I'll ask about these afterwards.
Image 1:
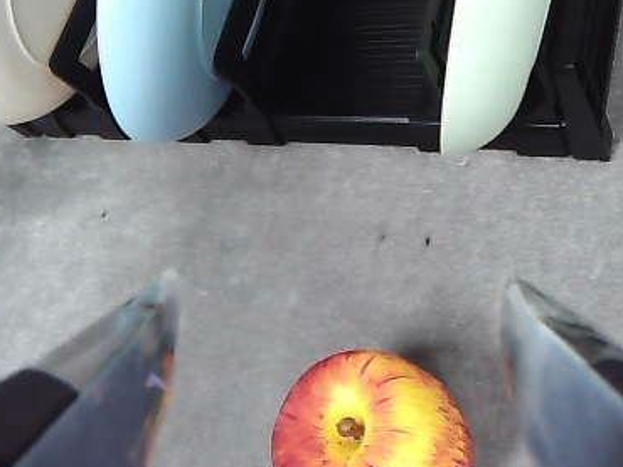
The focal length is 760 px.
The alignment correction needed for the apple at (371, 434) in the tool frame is 1cm to the right and 12cm down.
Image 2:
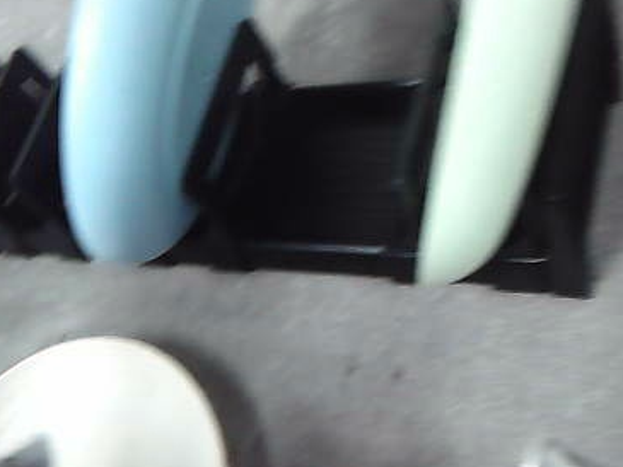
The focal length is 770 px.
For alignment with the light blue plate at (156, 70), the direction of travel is left.
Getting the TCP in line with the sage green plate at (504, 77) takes 6cm to the right and 6cm up.
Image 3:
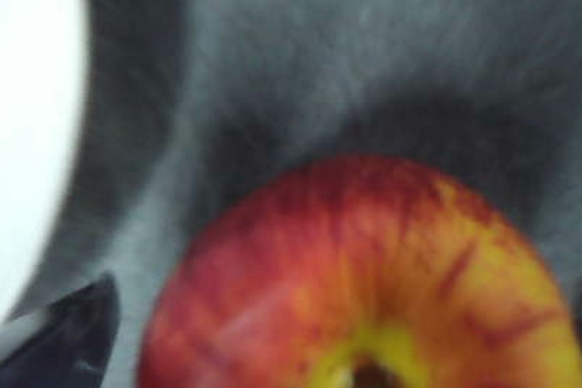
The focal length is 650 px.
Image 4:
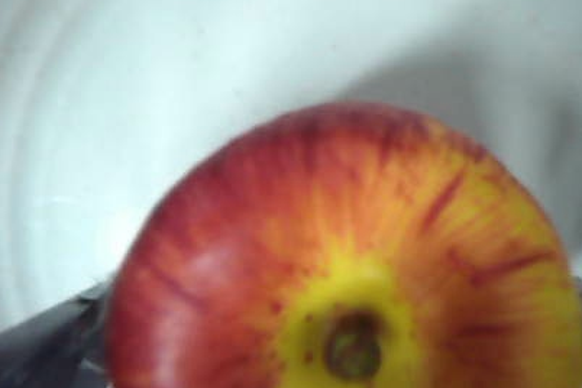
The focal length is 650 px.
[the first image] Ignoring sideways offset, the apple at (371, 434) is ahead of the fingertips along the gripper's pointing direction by 10cm.
